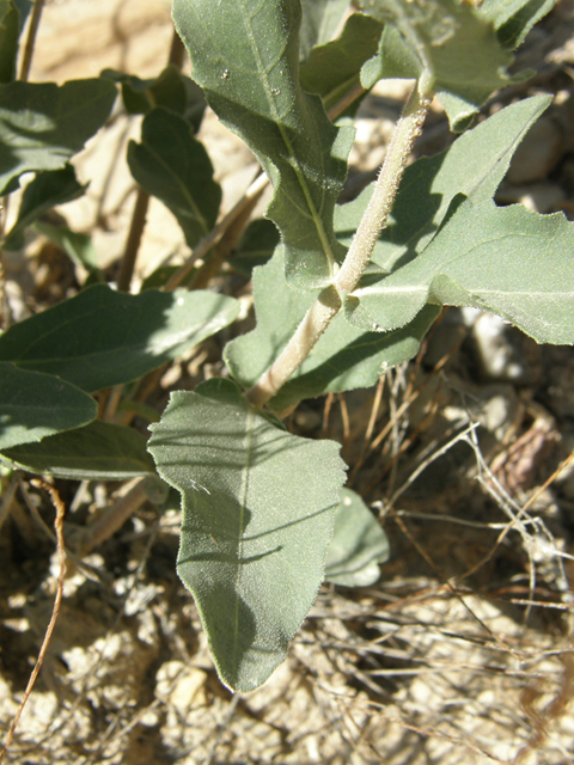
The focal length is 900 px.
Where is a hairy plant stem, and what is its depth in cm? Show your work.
Pixel: (352, 258)
Edge pixels: (258, 407), (428, 101)
Span in pixels = √((428 - 258)² + (407 - 101)²) = 350 px
Physical span ≈ 6.5 cm
Depth = focal length · physical span / span in pixels = 900 · 6.5 / 350 = 16.7 cm
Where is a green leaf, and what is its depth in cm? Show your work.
Pixel: (246, 522)
Edge pixels: (225, 381), (268, 675)
Span in pixels = √((268 - 225)² + (675 - 381)²) = 297 px
Physical span ≈ 5.7 cm
Depth = focal length · physical span / span in pixels = 900 · 5.7 / 297 = 17.3 cm
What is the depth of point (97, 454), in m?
0.204
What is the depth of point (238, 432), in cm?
19.2
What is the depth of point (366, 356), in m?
0.196
